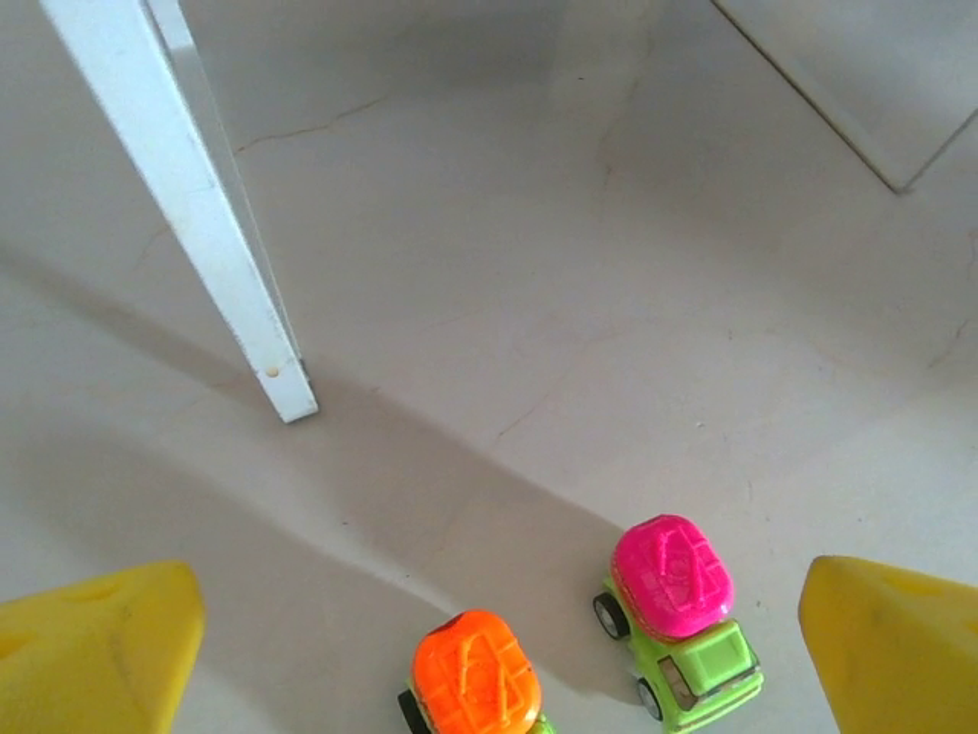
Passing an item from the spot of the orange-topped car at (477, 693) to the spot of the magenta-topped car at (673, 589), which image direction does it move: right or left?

Right

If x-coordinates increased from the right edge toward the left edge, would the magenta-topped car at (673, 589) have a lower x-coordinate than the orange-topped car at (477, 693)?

Yes

